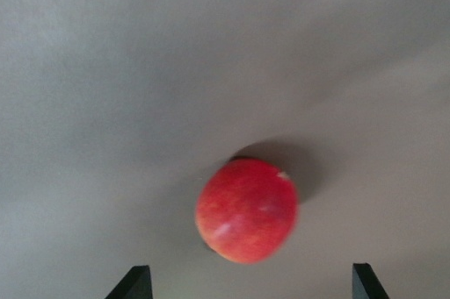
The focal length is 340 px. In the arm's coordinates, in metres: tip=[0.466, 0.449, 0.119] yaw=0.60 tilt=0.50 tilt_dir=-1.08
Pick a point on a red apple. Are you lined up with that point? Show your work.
Red apple: pixel (248, 202)
Going straight down, the gripper lands at: (267, 133)
Gap right in the picture ≈ -0.011 m
Gap up in the picture ≈ -0.024 m
Picture right, in the arm's axes = (cos(yaw), sin(yaw)) = (cos(0.60), sin(0.60)) = (0.825, 0.565)
Picture up, in the arm's axes = (-sin(yaw), cos(yaw)) = (-0.565, 0.825)
Move = gap right · picture right + gap up · picture up = -0.011 · (0.825, 0.565) + (-0.024) · (-0.565, 0.825) = (0.004, -0.026) m
Target = tip + move = (0.466, 0.449) + (0.004, -0.026) = (0.470, 0.423) m
Distance to move = √(0.004² + (-0.026)²) = 0.026 m
Lined up (within 0.02 m)? 0.026 ≥ 0.02, so no
